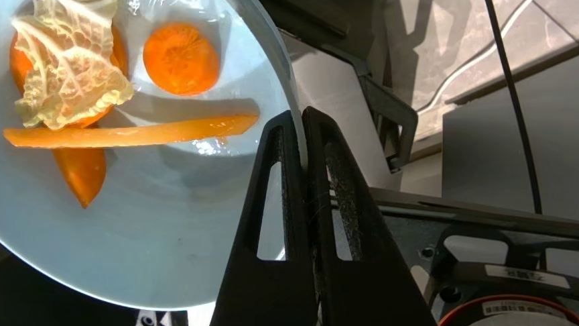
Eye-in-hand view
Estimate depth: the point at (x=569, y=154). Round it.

around 63 cm

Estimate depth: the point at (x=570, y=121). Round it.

around 65 cm

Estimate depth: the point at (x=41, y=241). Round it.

around 14 cm

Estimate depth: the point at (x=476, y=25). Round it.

around 68 cm

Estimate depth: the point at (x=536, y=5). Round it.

around 63 cm

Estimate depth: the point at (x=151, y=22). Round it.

around 13 cm

